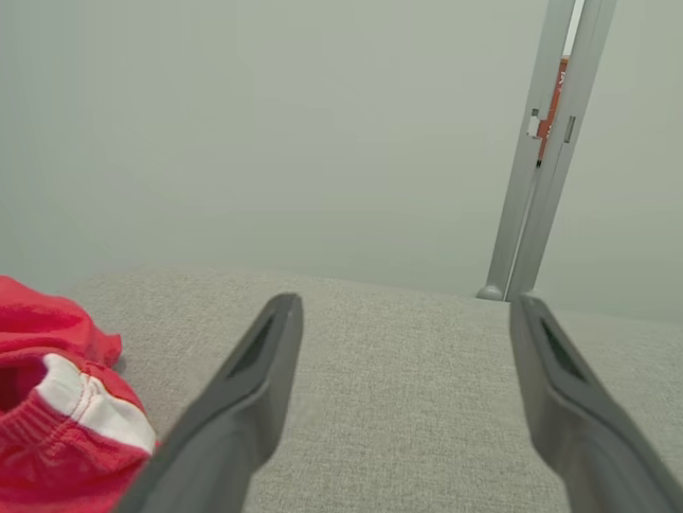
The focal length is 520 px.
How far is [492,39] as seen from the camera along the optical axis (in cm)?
64.7

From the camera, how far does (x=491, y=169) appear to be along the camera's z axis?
708mm

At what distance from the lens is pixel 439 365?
0.352 meters

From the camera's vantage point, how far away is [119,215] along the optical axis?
0.830m

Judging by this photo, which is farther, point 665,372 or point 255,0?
point 255,0

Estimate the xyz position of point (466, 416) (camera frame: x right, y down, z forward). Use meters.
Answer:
(0.076, 0.097, 0.305)

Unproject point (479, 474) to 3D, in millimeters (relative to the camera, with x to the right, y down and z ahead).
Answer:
(73, 116, 264)

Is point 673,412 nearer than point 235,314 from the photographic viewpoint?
Yes

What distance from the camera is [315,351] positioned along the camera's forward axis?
0.360 metres

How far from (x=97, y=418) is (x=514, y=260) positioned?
67.2 cm

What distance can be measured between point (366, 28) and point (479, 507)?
59.2 cm

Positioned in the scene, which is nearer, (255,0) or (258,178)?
(255,0)

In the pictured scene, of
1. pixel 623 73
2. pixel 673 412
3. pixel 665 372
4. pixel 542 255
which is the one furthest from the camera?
pixel 542 255

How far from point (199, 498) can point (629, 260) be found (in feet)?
2.593

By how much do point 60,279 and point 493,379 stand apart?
0.792m

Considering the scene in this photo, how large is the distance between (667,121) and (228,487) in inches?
29.67

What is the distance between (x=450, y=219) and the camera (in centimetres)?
74.6

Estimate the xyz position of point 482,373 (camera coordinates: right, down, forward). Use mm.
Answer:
(97, 80, 345)

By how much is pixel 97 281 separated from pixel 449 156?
0.464 meters

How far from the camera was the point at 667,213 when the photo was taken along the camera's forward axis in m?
0.687

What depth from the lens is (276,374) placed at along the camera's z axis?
86mm

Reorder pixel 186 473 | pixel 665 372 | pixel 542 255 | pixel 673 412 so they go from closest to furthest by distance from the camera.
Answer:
pixel 186 473 → pixel 673 412 → pixel 665 372 → pixel 542 255

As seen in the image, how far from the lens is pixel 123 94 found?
753 mm
